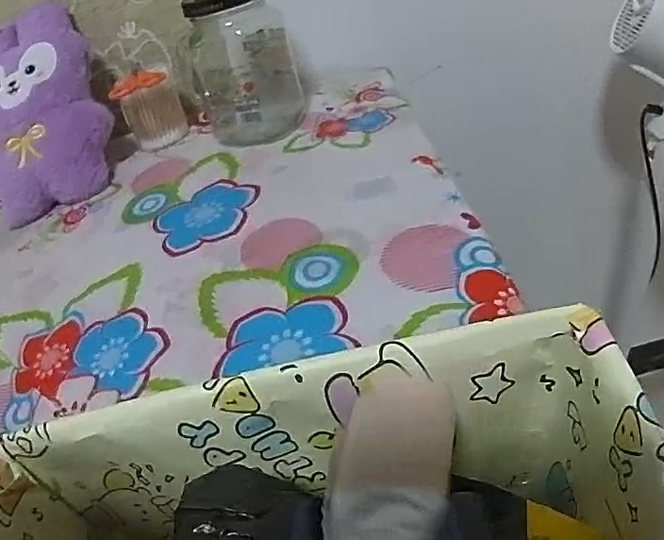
Looking at this photo, what's the depth of the cartoon-print box at [575, 398]? Measure in centimetres. Return JSON.
Answer: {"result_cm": 15.5}
How far into the scene is the spot at pixel [315, 278], counting from the camera? Measure in centimetres. Return JSON.
Answer: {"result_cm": 34.8}
the spot at pixel [117, 486] vs the spot at pixel [488, 30], which is further away
Return JSON.
Answer: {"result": "spot at pixel [488, 30]"}
When you look at this picture and think about how far things are from the camera, which would you say is nearer, the spot at pixel [131, 420] or the spot at pixel [506, 185]? Return JSON.
Answer: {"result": "spot at pixel [131, 420]"}
